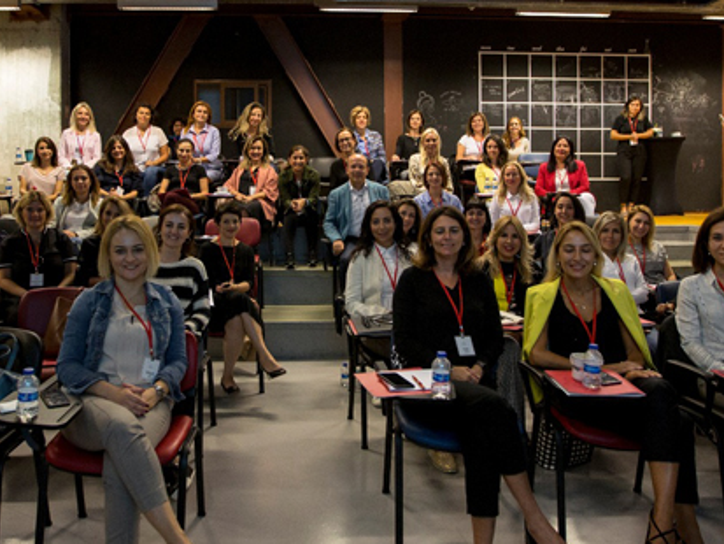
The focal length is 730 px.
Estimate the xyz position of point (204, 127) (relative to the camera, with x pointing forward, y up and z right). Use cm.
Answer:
(836, 166, -182)

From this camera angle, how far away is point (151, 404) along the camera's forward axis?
8.70 ft

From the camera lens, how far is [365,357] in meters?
3.96

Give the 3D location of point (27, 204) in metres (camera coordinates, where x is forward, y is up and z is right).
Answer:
(4.75, 0.45, -2.22)

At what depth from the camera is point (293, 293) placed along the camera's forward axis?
6.74 m

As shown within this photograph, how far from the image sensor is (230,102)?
10909 millimetres

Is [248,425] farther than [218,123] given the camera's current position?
No

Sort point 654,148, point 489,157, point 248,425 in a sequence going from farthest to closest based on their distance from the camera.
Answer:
point 654,148
point 489,157
point 248,425

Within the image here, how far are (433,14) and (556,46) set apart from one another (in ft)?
6.52

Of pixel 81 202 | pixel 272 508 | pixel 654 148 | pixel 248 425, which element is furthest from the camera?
pixel 654 148

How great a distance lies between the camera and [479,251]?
5307 mm

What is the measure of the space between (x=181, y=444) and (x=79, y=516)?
710mm

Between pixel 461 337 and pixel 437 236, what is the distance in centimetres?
47

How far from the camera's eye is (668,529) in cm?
261

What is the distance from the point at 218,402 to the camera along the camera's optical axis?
4660 millimetres

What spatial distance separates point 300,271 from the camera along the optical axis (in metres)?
6.83

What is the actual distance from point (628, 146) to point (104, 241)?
8.46 m

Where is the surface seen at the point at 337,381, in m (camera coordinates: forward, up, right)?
(5.19, -0.77, -0.18)

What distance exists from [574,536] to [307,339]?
10.9 feet

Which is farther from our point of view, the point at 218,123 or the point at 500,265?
the point at 218,123

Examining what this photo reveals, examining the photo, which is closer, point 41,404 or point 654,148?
point 41,404

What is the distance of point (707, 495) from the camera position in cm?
328

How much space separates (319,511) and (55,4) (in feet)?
31.3
